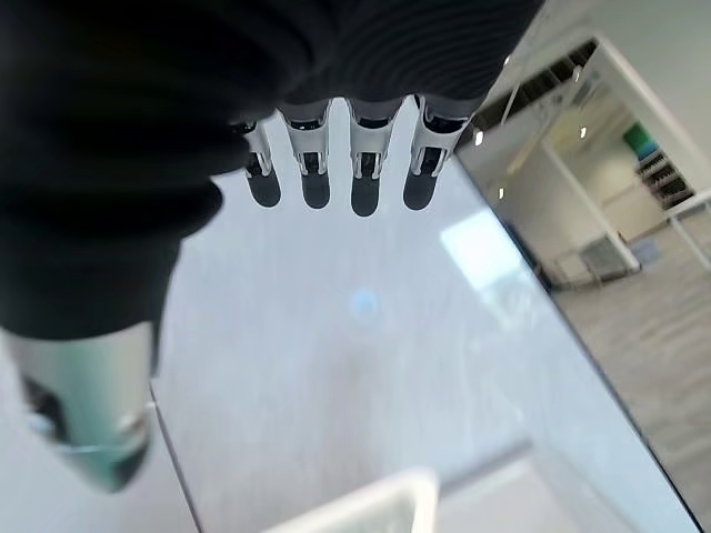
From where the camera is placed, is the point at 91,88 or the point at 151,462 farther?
the point at 151,462

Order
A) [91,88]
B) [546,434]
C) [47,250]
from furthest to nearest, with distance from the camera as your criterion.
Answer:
[546,434]
[47,250]
[91,88]

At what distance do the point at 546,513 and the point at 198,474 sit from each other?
19.21 inches

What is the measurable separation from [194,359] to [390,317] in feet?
1.11

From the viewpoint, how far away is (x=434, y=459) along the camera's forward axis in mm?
487

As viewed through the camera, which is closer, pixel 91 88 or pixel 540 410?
pixel 91 88

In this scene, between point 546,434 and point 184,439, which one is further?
point 184,439

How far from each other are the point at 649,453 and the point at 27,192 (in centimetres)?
62.4

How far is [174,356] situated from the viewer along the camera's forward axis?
23.73 inches

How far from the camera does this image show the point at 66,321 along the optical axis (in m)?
0.10

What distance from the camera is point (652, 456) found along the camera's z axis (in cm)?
43.5

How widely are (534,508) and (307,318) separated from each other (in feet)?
1.20

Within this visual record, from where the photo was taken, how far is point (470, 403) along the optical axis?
49.0 centimetres

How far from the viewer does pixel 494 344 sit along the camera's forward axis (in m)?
0.50

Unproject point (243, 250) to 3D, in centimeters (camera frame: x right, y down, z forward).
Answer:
(-16.5, -5.7, 60.7)

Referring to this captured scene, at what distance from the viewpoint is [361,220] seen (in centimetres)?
56.8

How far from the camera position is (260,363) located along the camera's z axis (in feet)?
1.86

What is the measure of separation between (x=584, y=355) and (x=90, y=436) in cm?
54.2

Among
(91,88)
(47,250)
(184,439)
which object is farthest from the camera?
(184,439)

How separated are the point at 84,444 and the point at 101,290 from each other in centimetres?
7.0

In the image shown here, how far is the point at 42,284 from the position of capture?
9.0 cm

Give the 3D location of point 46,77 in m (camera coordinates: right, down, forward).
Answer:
(-0.051, -0.036, 0.060)

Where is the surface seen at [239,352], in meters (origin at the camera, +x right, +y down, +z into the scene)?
(-0.165, 0.115, 0.579)
